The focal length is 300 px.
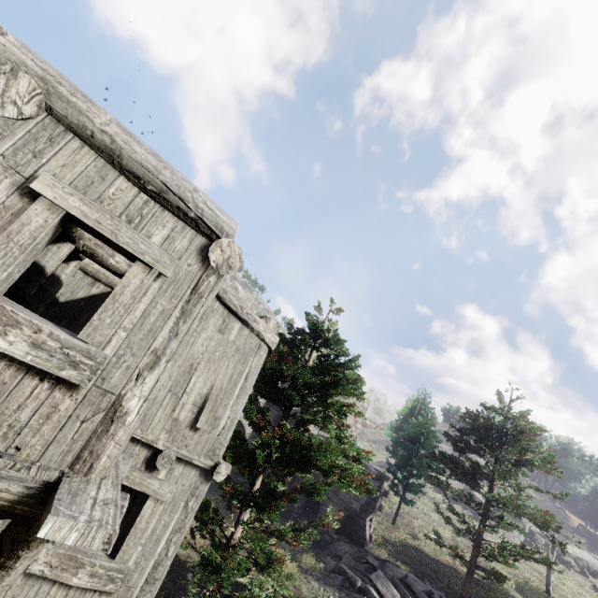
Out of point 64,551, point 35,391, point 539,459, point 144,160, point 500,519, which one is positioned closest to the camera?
point 35,391

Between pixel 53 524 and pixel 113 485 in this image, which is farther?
pixel 113 485

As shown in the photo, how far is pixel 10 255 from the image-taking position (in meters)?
2.50

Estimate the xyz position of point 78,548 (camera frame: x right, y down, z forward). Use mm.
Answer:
(-3274, 3689, 4430)

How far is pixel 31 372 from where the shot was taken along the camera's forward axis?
2.52 m

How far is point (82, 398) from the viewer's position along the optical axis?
2.69 metres

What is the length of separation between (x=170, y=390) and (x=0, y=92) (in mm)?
4295

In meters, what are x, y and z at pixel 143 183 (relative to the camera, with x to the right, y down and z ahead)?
(-1.64, -1.21, 3.14)

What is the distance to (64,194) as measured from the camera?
2686 millimetres

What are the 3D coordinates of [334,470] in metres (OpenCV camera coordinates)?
(0.90, 4.42, 7.70)

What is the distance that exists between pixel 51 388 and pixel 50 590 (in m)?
3.91

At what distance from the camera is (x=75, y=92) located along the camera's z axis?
9.36 ft

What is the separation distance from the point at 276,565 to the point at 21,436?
718 centimetres

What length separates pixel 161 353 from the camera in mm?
3061

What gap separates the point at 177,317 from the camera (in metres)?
3.20

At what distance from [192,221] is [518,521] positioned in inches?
2102

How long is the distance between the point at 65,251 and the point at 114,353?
4.91 metres

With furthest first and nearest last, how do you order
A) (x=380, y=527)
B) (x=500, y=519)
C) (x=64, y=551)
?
(x=380, y=527)
(x=500, y=519)
(x=64, y=551)

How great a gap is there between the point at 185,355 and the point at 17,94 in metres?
4.02

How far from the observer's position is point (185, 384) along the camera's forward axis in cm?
537

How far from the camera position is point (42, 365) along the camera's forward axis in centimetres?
248

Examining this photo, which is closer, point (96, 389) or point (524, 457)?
point (96, 389)

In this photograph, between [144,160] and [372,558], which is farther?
[372,558]
